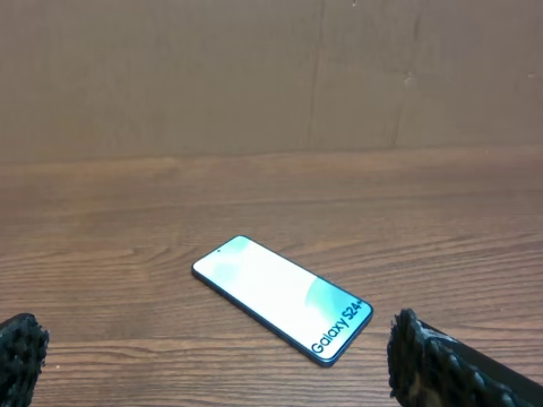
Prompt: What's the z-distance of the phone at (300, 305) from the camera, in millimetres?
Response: 311 millimetres

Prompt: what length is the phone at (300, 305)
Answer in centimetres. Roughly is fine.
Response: 15 centimetres

